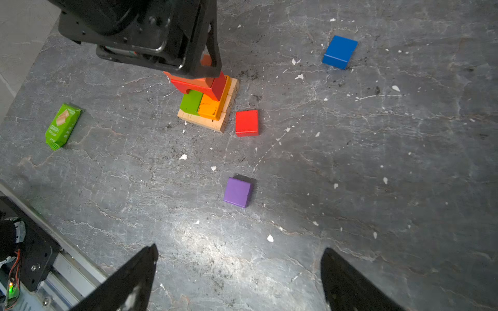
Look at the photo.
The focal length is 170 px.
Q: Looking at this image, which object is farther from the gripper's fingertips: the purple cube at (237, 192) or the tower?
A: The tower.
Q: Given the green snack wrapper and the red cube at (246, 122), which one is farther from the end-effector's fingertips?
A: The green snack wrapper.
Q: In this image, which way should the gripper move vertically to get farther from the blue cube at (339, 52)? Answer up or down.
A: Down.
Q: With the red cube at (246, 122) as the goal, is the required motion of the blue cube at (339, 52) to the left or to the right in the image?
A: Left.
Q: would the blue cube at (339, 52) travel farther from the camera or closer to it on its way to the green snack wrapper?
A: Farther.
